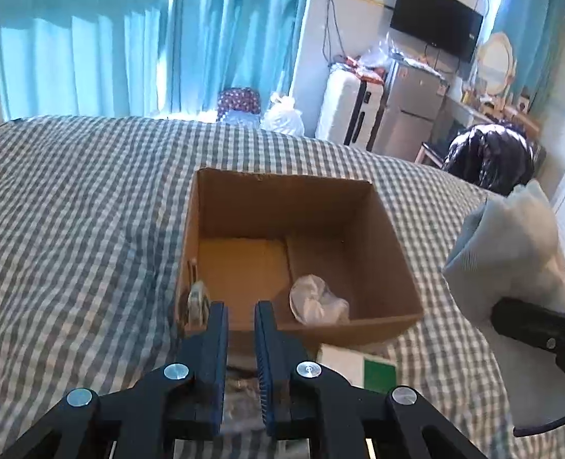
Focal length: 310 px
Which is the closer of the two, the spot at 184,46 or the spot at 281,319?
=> The spot at 281,319.
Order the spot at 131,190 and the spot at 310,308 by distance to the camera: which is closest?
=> The spot at 310,308.
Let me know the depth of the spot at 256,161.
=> 0.524 meters.
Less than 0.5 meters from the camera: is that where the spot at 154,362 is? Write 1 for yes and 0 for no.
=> 1
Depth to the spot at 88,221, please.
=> 0.356 meters.
